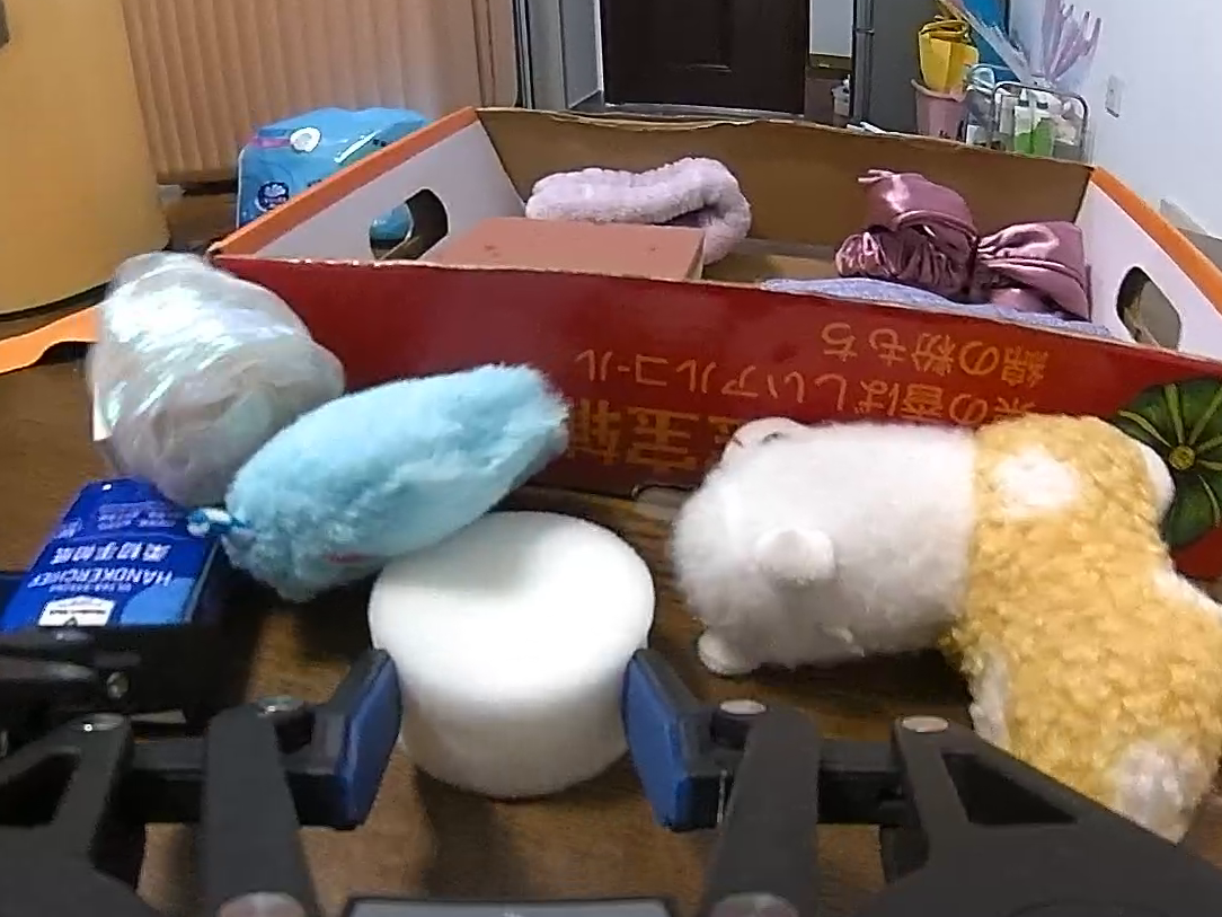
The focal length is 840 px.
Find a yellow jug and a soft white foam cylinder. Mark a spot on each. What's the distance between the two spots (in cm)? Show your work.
Yellow jug: at (17, 37), depth ~ 34.4 cm
Soft white foam cylinder: at (512, 627), depth ~ 14.3 cm
Difference in the image plane ~ 36.8 cm
Depth difference = 34.4 - 14.3 = 20.1 cm
Distance = sqrt(difference in the image plane**2 + depth difference**2) = sqrt(36.8**2 + 20.1**2) = 41.9 cm
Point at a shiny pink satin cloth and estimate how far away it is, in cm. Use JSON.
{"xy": [919, 236], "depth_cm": 31.6}
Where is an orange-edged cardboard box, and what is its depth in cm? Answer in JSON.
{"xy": [663, 368], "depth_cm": 21.3}
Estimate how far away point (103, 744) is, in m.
0.082
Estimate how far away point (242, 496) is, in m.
0.181
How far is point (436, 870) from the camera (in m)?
0.151
